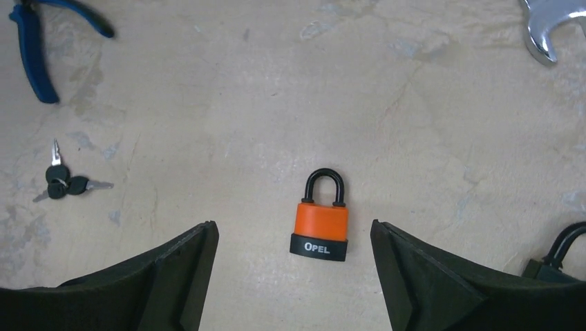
(1) width of the orange padlock at pixel (x=318, y=236)?
Solution: Best guess: 4.1 cm.
(2) how far away is the black padlock at pixel (x=542, y=270) from the camera in this shot
Solution: Approximately 20.0 cm.
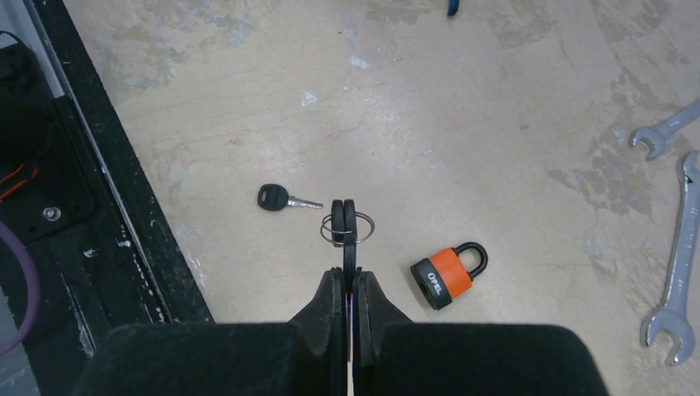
(3) how far away is the orange padlock from the camera in this shot
Solution: Approximately 32.4 cm.
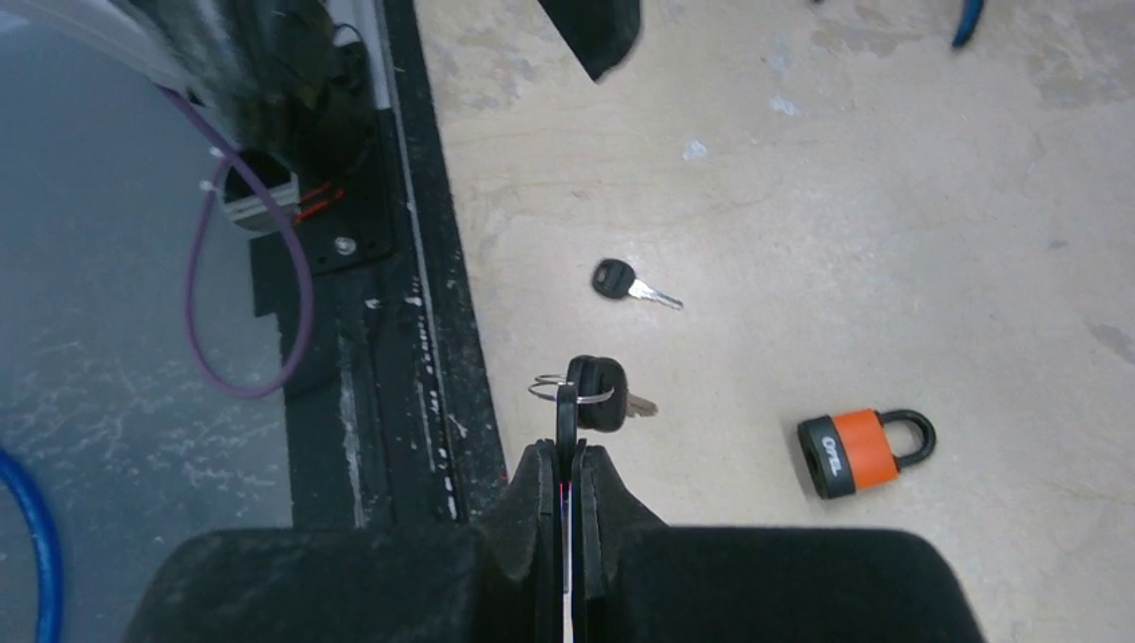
(4) how far away is the key at pixel (x=616, y=284) from the camera in this shot
Solution: Approximately 39.1 cm.
